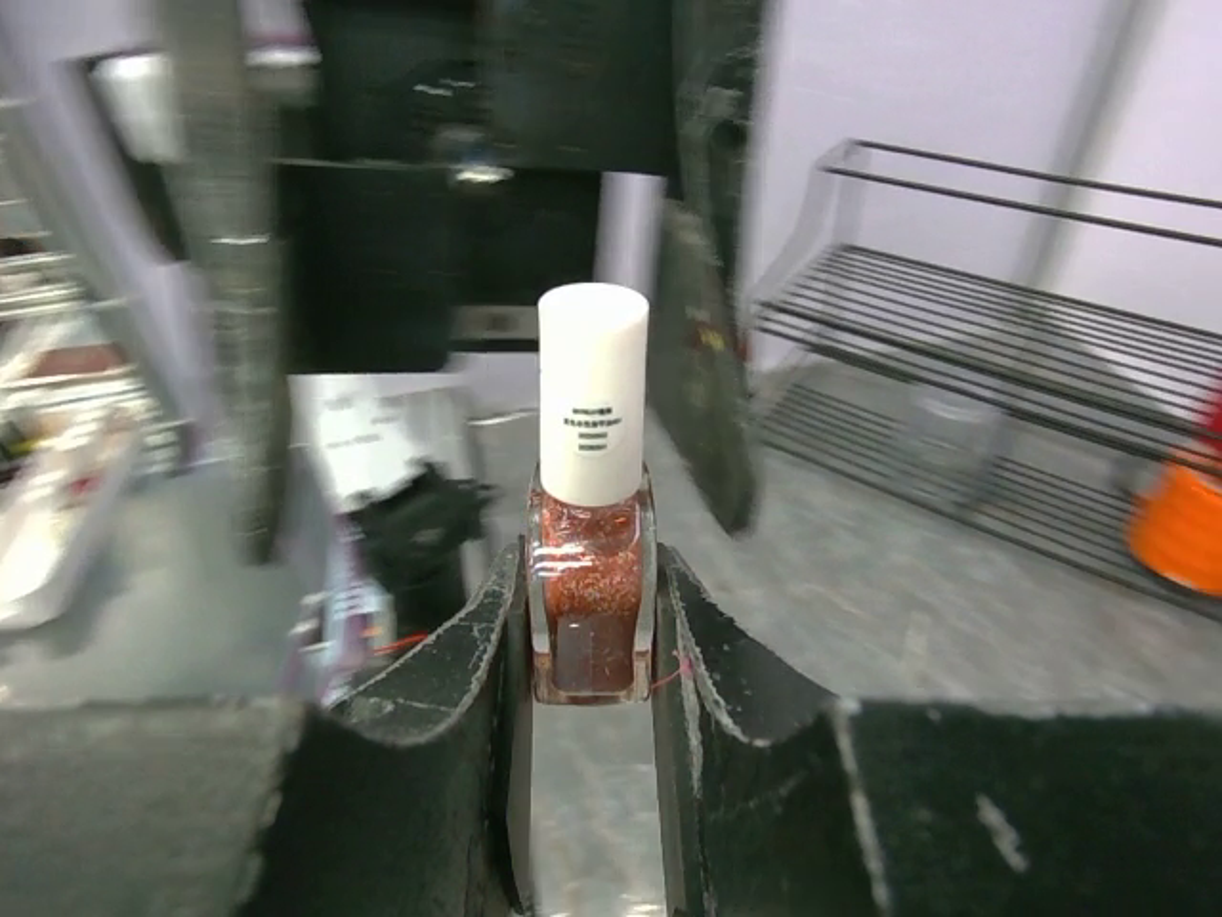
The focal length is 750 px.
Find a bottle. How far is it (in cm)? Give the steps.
Position in the image: (592, 539)
Endpoints: (591, 283), (591, 702)
Size in pixels = 702 - 283 = 419 px
True size ≈ 6.6 cm
Depth = focal length × true size / size in pixels = 750 × 6.6 / 419 = 11.8 cm
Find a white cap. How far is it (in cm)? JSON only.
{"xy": [592, 323], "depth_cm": 10.0}
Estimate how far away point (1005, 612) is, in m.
0.584
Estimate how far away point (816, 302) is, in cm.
86.8
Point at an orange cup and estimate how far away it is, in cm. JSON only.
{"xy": [1177, 520], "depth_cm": 56.2}
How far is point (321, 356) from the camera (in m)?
0.175
